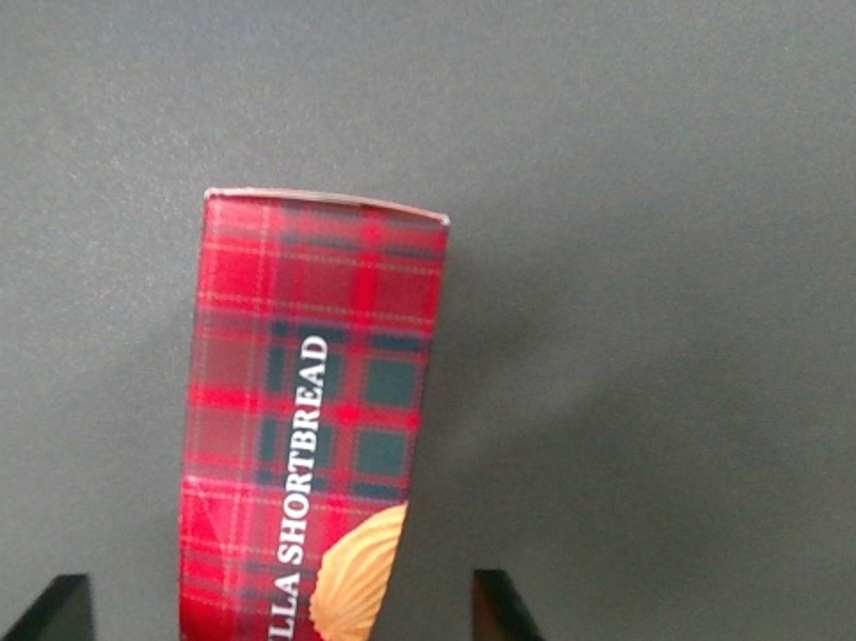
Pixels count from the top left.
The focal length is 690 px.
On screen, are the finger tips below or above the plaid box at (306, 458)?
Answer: below
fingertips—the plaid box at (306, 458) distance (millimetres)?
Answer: 60
